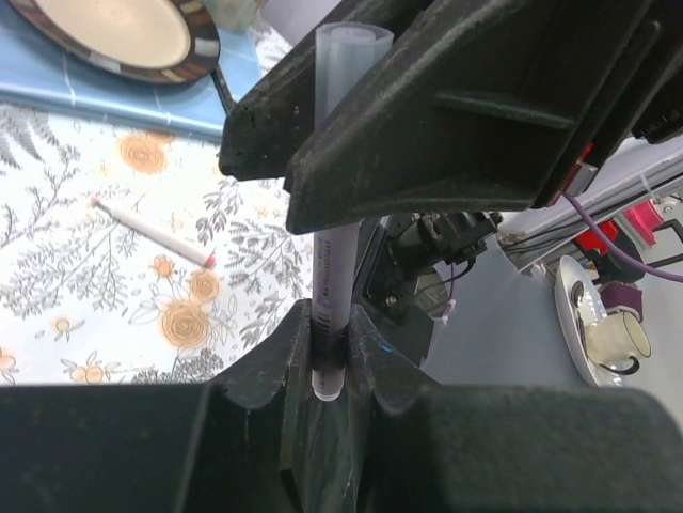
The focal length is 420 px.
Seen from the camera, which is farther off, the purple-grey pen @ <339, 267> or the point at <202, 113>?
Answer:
Probably the point at <202, 113>.
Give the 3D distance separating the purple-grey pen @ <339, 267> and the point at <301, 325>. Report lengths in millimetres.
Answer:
Approximately 21 mm.
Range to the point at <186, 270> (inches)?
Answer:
That's 14.6 in.
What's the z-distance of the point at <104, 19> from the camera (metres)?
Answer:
Approximately 0.428 m.
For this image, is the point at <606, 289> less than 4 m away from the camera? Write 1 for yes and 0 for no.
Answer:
1
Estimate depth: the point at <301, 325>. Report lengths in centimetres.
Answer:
Around 11.6 cm.
